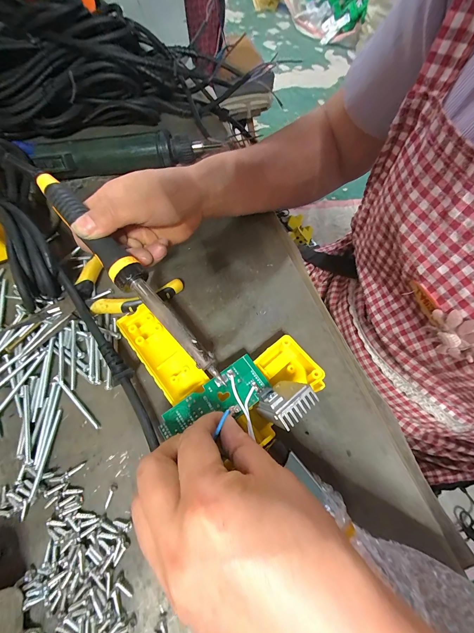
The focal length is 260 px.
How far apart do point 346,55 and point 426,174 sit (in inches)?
107.11

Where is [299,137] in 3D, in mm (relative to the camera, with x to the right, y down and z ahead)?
(70, -199, 286)

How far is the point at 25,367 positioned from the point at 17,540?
12.6cm

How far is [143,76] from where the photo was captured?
357mm

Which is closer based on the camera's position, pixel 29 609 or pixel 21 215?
pixel 29 609

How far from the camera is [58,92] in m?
0.343

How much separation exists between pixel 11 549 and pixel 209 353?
192 millimetres

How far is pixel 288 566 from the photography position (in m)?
0.091

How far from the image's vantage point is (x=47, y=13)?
294 millimetres

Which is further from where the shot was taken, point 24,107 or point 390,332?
point 24,107

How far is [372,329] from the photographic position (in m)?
0.278

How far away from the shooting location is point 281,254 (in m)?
0.278

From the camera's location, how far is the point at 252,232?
0.297m

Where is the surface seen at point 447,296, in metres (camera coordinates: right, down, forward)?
(0.140, -0.013, 0.171)

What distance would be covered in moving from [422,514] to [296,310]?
173 mm

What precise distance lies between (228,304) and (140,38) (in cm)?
38.6

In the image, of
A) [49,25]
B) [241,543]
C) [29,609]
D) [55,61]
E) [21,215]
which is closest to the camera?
[241,543]

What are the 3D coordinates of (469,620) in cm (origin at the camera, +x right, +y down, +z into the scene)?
(13.1, 17.1, 14.4)

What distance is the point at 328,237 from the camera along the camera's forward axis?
124.5 centimetres

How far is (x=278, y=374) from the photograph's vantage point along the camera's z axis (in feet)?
0.705

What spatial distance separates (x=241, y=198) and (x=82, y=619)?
0.340 meters

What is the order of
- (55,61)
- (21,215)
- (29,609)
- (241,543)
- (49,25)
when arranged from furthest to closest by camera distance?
(55,61) → (49,25) → (21,215) → (29,609) → (241,543)

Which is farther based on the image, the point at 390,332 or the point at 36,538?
the point at 390,332
